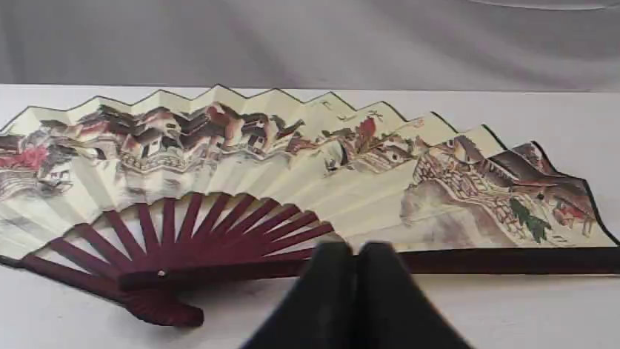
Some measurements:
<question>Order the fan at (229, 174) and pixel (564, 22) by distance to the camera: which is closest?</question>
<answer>the fan at (229, 174)</answer>
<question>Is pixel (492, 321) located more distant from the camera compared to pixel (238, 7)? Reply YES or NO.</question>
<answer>NO</answer>
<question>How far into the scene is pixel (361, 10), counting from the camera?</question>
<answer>140 cm</answer>
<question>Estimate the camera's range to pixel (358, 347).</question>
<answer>10 cm</answer>
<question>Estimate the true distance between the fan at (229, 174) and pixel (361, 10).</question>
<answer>95 cm</answer>
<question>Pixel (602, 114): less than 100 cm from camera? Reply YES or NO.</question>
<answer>YES</answer>
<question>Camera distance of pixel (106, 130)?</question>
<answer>61 cm</answer>
